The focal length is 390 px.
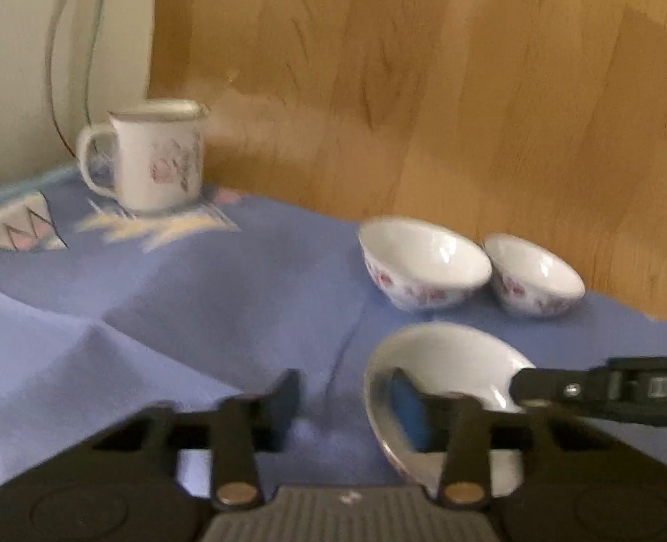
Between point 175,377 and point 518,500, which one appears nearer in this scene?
point 518,500

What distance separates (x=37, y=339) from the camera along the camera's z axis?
0.490ft

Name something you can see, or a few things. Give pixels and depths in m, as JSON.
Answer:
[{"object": "white enamel mug", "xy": [154, 161], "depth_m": 0.275}, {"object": "wooden board", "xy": [444, 63], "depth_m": 0.321}]

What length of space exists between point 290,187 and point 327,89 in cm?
10.8

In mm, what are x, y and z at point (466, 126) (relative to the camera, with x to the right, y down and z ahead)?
(129, -143, 347)

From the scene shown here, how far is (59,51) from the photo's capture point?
36.0 cm

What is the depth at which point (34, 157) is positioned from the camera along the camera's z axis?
0.396 metres

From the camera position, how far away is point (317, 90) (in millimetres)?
362

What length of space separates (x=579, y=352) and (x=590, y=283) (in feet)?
0.550

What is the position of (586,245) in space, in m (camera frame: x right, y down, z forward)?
(0.278, -0.031, 0.362)

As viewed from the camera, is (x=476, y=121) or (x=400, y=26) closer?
(x=400, y=26)

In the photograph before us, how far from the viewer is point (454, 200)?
1.244ft

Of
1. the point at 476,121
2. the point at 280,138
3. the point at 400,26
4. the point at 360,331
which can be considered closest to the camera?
the point at 360,331

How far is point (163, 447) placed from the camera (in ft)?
0.232

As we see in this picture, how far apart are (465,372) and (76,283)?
0.227 m

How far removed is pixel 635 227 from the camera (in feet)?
1.125

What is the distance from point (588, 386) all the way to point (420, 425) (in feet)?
0.270

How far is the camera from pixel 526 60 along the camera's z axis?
0.297m
